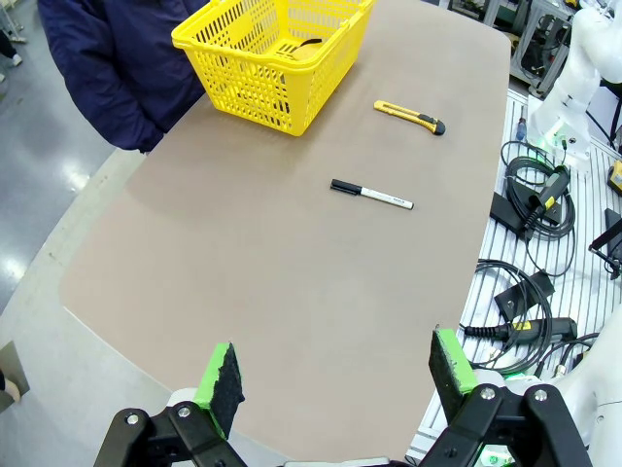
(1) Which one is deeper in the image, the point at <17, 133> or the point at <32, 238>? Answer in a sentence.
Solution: Comparing the point at <32, 238> with the point at <17, 133>, the object at greater depth is the point at <17, 133>.
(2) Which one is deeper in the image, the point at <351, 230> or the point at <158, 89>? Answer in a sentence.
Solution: Comparing the point at <158, 89> with the point at <351, 230>, the object at greater depth is the point at <158, 89>.
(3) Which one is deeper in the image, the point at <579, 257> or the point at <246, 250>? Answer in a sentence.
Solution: Comparing the point at <246, 250> with the point at <579, 257>, the object at greater depth is the point at <579, 257>.
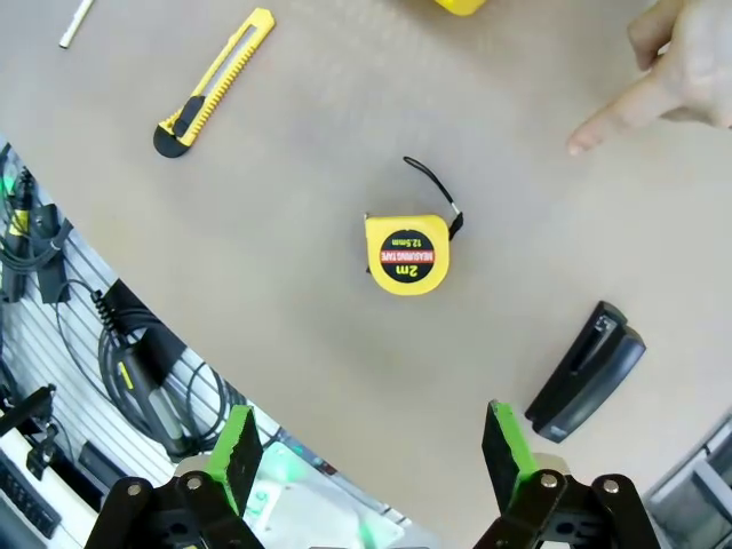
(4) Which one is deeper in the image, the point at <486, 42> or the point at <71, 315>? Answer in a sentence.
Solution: Comparing the point at <71, 315> with the point at <486, 42>, the object at greater depth is the point at <71, 315>.
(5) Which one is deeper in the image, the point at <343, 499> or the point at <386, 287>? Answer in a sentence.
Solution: Comparing the point at <386, 287> with the point at <343, 499>, the object at greater depth is the point at <343, 499>.
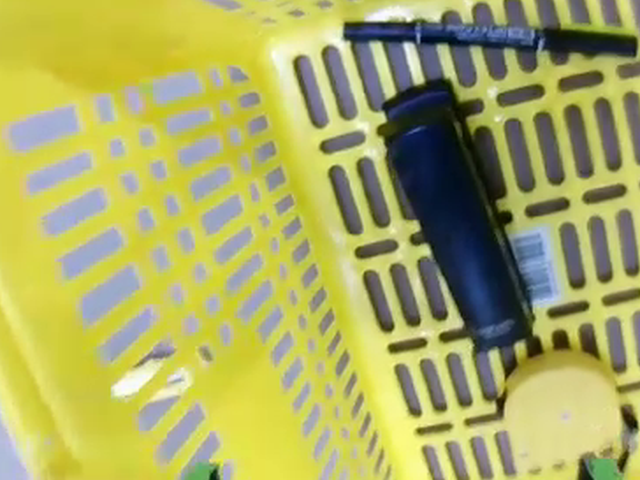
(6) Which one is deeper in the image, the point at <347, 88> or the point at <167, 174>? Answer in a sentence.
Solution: Comparing the point at <167, 174> with the point at <347, 88>, the object at greater depth is the point at <347, 88>.
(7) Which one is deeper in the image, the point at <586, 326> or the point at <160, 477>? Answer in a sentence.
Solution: Comparing the point at <160, 477> with the point at <586, 326>, the object at greater depth is the point at <586, 326>.
